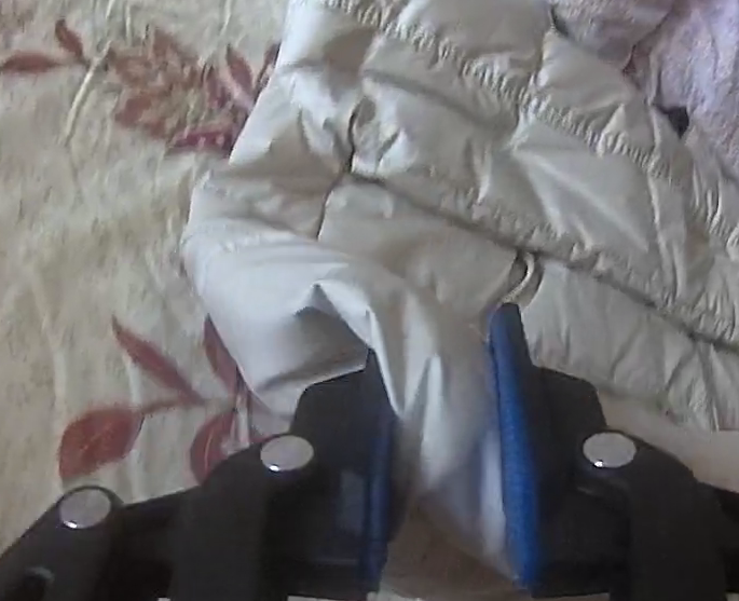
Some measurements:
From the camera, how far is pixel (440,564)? 11.0 centimetres
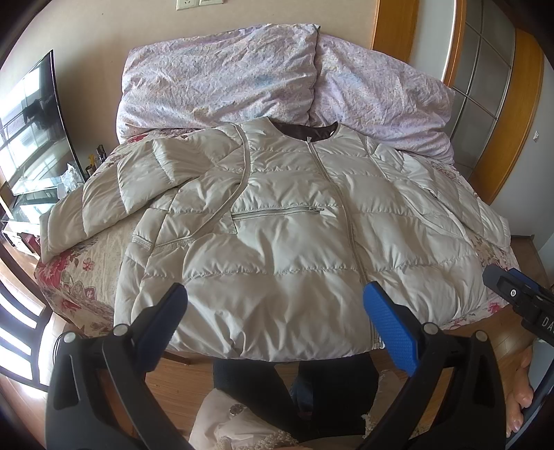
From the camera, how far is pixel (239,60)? 46.3 centimetres
